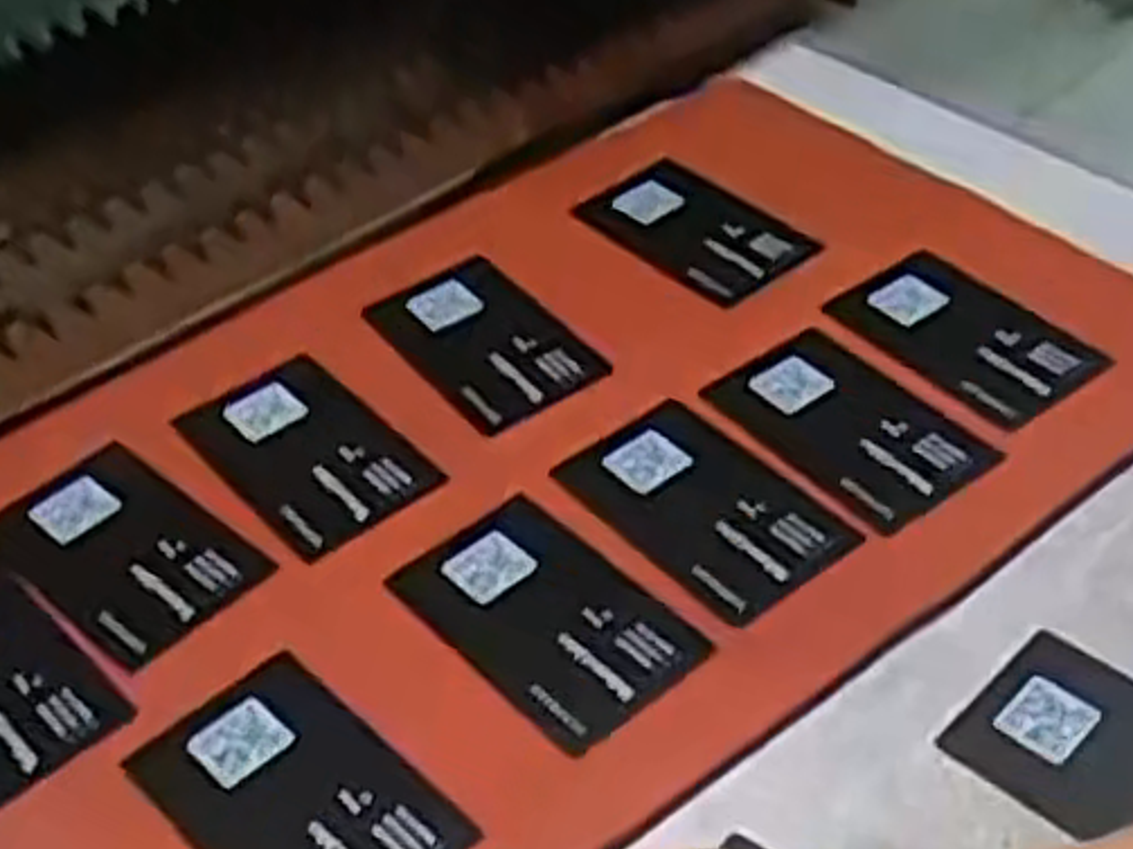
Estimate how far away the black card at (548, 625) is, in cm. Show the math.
Edges: (461, 531), (649, 704)
True span ≈ 7.0 cm
Apparent span = sqrt((649 - 461)^2 + (704 - 531)^2) = 255 px
Focal length ≈ 1480 px
Depth = focal length * true span / apparent span = 1480 * 7.0 / 255 = 40.6 cm
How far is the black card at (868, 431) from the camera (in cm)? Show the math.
Edges: (702, 392), (1000, 460)
True span ≈ 9.4 cm
Apparent span = sqrt((1000 - 702)^2 + (460 - 392)^2) = 306 px
Depth = focal length * true span / apparent span = 1480 * 9.4 / 306 = 45.5 cm
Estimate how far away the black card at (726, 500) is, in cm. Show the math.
Edges: (613, 432), (800, 587)
True span ≈ 7.1 cm
Apparent span = sqrt((800 - 613)^2 + (587 - 432)^2) = 243 px
Depth = focal length * true span / apparent span = 1480 * 7.1 / 243 = 43.2 cm
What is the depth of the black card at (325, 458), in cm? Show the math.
Edges: (174, 422), (444, 479)
True span ≈ 8.6 cm
Apparent span = sqrt((444 - 174)^2 + (479 - 422)^2) = 276 px
Depth = focal length * true span / apparent span = 1480 * 8.6 / 276 = 46.1 cm
